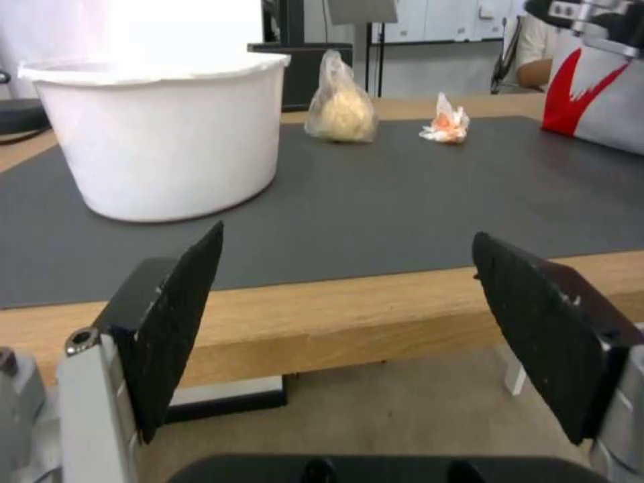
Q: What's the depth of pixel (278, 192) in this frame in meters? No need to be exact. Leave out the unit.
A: 0.31
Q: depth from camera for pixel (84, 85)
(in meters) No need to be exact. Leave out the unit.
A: 0.21
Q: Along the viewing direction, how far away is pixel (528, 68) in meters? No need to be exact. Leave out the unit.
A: 1.82
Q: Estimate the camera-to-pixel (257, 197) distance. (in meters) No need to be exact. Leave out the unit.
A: 0.31
